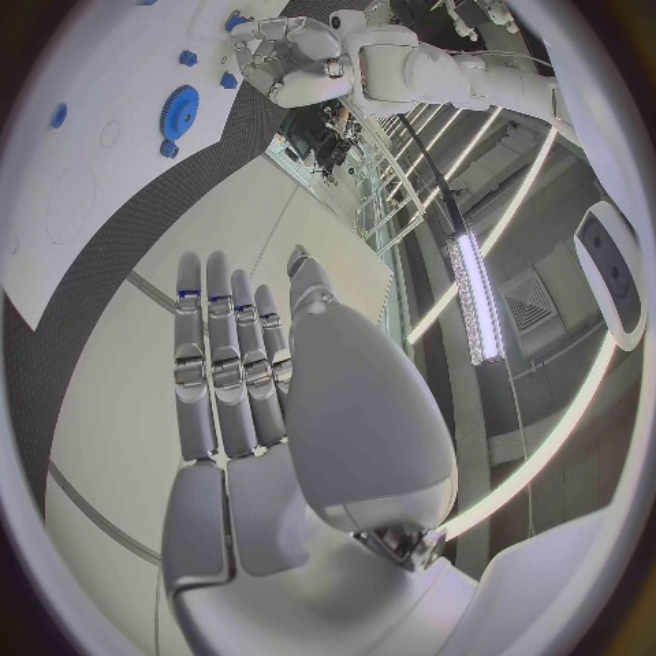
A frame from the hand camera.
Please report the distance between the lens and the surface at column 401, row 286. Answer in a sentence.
The distance between the lens and the surface at column 401, row 286 is 256.5 centimetres.
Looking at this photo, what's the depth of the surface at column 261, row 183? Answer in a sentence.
Looking through the camera, the surface at column 261, row 183 is about 104.0 centimetres away.
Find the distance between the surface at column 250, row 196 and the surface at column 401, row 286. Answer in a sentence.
A string stretched from the surface at column 250, row 196 to the surface at column 401, row 286 would measure 224.7 centimetres.
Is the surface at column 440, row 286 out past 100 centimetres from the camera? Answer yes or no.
yes
